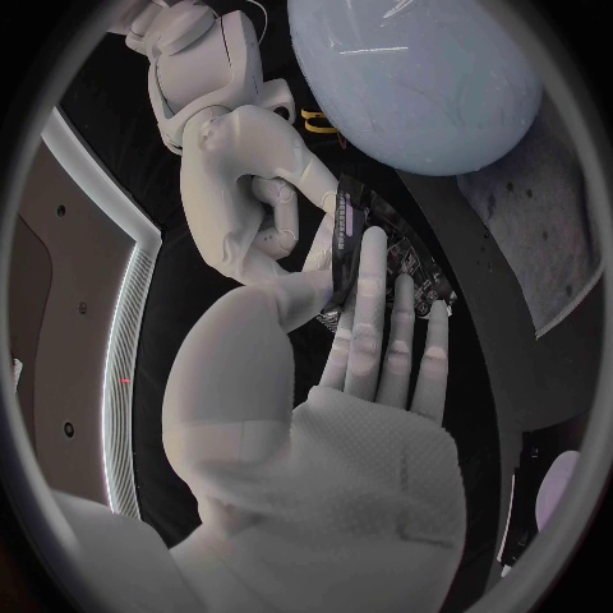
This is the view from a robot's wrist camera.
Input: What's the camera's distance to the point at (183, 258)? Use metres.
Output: Somewhere near 0.936 m.
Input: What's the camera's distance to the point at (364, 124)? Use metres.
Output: Somewhere near 0.077 m.
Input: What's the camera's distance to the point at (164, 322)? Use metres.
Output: Somewhere near 0.815 m.
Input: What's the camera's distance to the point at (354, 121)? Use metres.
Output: Somewhere near 0.080 m.
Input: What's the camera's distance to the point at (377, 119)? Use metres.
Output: Somewhere near 0.068 m.
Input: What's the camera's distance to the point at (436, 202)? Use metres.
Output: Somewhere near 0.222 m.
